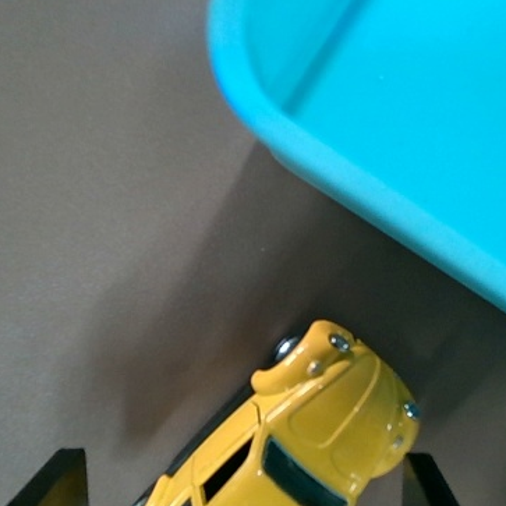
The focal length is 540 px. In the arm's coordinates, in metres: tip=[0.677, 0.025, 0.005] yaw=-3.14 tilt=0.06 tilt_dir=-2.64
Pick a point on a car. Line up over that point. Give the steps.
Car: pixel (269, 489)
Where the gripper would land: (249, 464)
Error right in the picture ≈ 0.005 m
Error up in the picture ≈ 0.004 m
Picture right, in the arm's axes = (cos(yaw), sin(yaw)) = (cos(-3.14), sin(-3.14)) = (-1.000, -0.002)
Picture up, in the arm's axes = (-sin(yaw), cos(yaw)) = (0.002, -1.000)
Move = error right · picture right + error up · picture up = 0.005 · (-1.000, -0.002) + 0.004 · (0.002, -1.000) = (-0.005, -0.004) m
New position = tip + move = (0.677, 0.025) + (-0.005, -0.004) = (0.672, 0.021) m
Distance to move = √((-0.005)² + (-0.004)²) = 0.006 m
Lined up before moving (within 0.02 m)? 0.006 < 0.02, so yes
